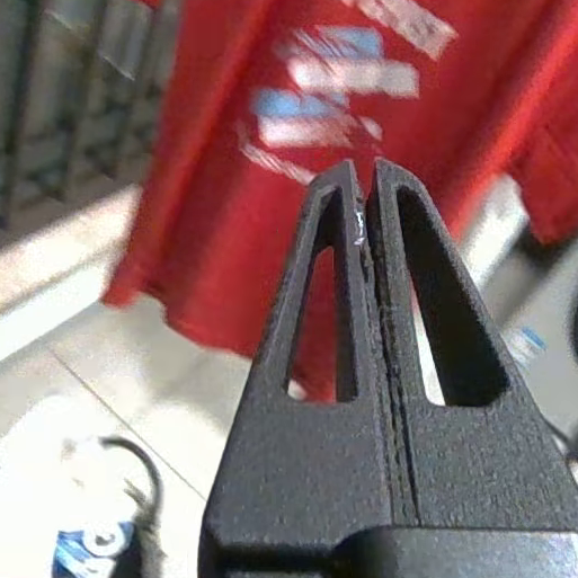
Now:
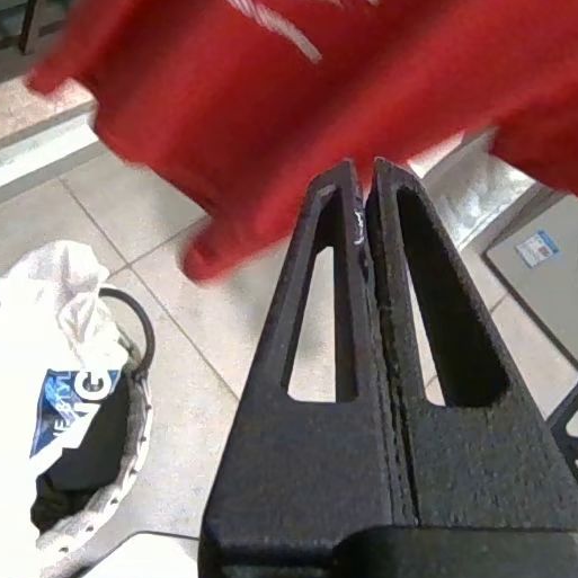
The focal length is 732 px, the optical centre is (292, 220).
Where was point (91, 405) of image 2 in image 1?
[104, 561]
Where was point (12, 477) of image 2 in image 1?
out of view
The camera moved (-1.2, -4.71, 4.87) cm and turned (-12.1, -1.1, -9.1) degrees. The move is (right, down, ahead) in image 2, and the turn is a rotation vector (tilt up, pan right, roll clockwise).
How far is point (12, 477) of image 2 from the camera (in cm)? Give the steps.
Same point in image 1: out of view, so can't triangulate
Depth ≈ 88.0 cm
